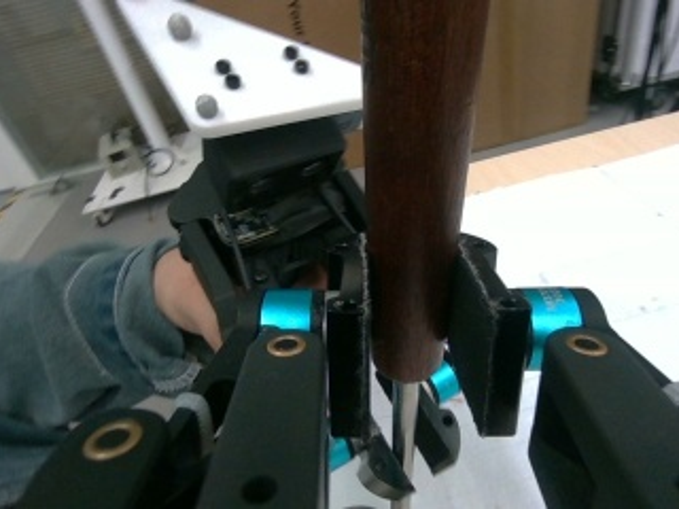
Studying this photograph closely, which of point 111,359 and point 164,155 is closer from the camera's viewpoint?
point 111,359

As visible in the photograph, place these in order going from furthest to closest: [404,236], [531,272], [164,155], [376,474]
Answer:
1. [164,155]
2. [531,272]
3. [376,474]
4. [404,236]

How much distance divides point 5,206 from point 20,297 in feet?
9.066

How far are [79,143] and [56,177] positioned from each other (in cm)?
26.4

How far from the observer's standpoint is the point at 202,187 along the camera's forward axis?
0.175 meters

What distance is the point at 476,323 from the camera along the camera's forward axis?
0.260 ft

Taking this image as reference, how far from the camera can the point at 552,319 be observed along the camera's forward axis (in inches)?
2.86

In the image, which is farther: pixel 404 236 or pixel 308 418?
pixel 404 236

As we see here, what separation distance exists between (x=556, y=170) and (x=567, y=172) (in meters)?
0.032

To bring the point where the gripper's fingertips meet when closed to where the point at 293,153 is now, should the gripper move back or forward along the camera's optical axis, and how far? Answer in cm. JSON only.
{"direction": "forward", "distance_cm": 4.7}

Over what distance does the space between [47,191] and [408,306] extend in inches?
116.39

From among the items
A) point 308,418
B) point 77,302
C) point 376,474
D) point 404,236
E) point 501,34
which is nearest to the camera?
point 308,418

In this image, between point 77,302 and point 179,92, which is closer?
point 179,92

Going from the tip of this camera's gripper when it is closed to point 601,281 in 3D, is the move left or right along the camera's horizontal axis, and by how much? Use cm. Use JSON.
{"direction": "right", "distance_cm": 18.5}

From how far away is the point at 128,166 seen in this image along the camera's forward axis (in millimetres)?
2249

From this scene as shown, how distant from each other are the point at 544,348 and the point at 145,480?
0.055 meters

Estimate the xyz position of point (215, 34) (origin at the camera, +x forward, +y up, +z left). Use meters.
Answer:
(0.144, 0.068, 0.038)

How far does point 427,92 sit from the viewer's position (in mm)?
71

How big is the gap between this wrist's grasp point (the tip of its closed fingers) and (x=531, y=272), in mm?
290

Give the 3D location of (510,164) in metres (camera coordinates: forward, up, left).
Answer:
(0.534, 0.106, -0.202)

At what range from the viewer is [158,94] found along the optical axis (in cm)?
254.2

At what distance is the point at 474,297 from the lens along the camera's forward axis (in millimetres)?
81

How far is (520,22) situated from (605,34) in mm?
512

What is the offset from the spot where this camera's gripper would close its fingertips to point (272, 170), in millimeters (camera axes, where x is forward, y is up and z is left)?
(45, 35, 37)

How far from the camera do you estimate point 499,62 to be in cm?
170.3

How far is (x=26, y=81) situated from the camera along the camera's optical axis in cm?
232.7

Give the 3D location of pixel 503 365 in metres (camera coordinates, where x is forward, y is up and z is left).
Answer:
(0.074, -0.018, -0.027)
